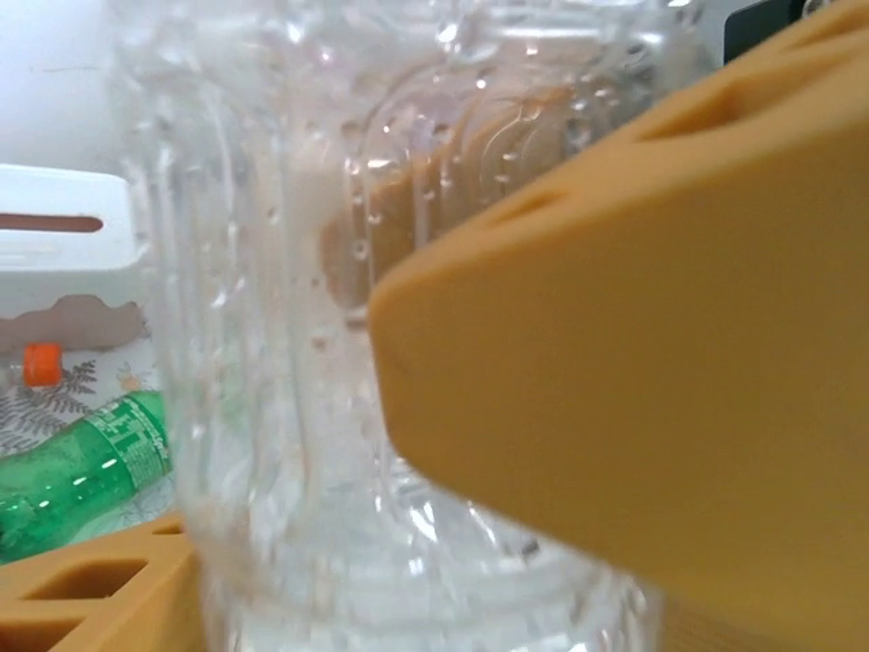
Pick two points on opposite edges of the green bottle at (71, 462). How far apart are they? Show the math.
True span ≈ 5.5 cm
Endpoints: (57, 434), (98, 515)
Span in pixels = √((98 - 57)² + (515 - 434)²) = 91 px
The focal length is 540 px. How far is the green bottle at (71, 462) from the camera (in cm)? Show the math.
Distance = focal length · true span / span in pixels = 540 · 5.5 / 91 = 32.6 cm
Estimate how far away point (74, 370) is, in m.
0.41
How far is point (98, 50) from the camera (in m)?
0.49
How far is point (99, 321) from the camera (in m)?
0.40
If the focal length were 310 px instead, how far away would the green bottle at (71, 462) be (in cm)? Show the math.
Distance = focal length · true span / span in pixels = 310 · 5.5 / 91 = 18.7 cm
